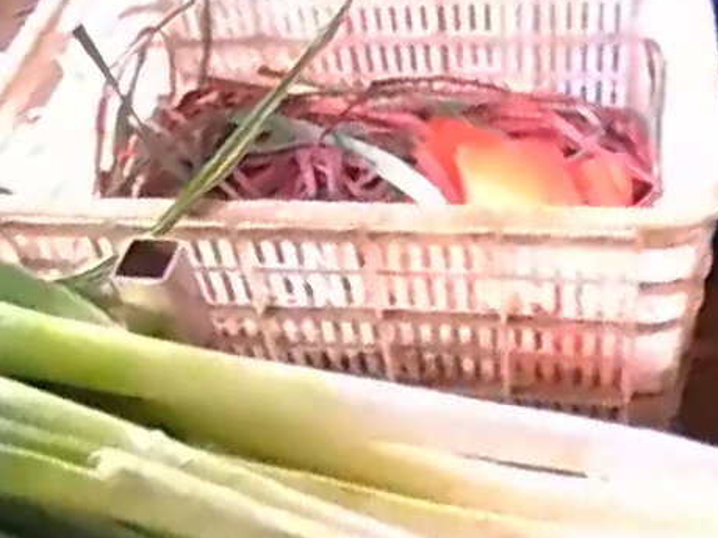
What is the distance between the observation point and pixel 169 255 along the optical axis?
0.443 meters

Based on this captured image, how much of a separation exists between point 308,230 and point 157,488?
31.5cm

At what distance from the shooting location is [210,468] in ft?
1.249

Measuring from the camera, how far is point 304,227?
2.121 feet

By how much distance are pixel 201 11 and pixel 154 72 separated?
72 millimetres

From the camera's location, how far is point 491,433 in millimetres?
438

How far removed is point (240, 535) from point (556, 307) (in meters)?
0.365

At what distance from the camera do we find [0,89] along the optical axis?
0.765 meters

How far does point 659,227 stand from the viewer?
59.7 centimetres

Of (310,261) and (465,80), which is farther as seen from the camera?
(465,80)

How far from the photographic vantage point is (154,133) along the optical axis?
3.116 ft

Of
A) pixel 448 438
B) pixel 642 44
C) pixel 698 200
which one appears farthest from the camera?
pixel 642 44

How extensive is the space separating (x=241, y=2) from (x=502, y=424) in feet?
1.931

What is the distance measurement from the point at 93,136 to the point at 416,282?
1.207ft

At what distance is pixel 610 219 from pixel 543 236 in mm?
43

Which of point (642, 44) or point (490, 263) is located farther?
point (642, 44)

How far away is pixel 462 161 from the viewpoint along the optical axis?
88.9 cm

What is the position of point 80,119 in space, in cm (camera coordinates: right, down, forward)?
(-23.5, -12.6, 88.8)

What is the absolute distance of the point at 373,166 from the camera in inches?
35.25

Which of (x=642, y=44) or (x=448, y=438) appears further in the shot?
(x=642, y=44)

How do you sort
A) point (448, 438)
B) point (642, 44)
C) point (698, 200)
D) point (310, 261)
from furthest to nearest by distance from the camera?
1. point (642, 44)
2. point (310, 261)
3. point (698, 200)
4. point (448, 438)

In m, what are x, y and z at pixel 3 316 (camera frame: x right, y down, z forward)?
(-0.149, 0.020, 0.447)

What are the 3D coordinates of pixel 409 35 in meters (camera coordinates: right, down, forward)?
(0.045, -0.207, 0.918)
